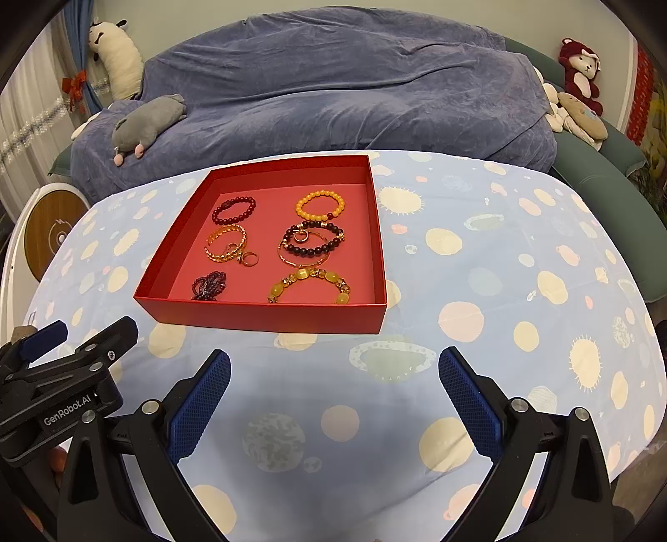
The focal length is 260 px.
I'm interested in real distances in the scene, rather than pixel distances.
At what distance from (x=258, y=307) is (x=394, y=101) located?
38.68 inches

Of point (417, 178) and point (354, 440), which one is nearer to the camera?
point (354, 440)

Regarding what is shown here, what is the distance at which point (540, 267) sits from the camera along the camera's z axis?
256mm

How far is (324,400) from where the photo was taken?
0.192 meters

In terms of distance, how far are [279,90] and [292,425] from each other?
1.273 m

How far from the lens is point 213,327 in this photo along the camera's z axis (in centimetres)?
23.5

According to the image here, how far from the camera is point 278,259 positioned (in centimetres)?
28.4

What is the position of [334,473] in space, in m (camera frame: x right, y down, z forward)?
(0.000, 0.145, 0.155)

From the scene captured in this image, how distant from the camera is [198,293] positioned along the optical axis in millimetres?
251

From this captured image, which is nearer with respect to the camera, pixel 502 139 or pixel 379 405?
pixel 379 405

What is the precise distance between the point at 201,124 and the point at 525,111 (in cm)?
140.3

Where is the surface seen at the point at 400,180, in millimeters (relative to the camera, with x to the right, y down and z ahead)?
(101, -154, 371)

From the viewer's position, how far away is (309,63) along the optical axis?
0.871m

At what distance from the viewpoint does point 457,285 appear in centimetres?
24.9

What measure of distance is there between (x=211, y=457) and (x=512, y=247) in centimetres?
40.2

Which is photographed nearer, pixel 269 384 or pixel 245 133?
pixel 269 384

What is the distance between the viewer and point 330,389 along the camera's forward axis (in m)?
0.197

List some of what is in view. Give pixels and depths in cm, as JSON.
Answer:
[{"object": "red box", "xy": [267, 319], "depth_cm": 20.9}]
